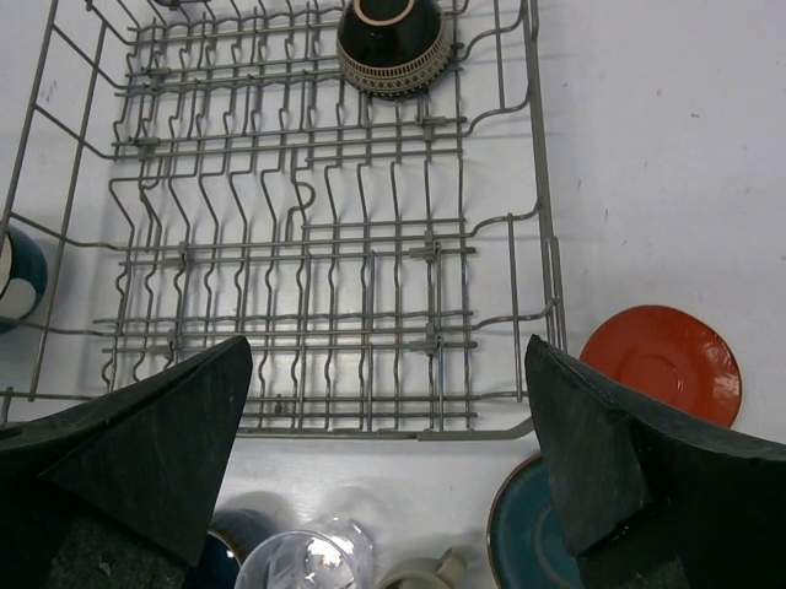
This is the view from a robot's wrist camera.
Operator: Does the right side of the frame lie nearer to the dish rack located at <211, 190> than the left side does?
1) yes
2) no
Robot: 2) no
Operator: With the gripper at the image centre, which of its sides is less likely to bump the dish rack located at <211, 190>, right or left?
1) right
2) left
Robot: 1) right
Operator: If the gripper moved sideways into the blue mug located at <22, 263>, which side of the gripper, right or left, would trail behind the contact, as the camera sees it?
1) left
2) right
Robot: 2) right
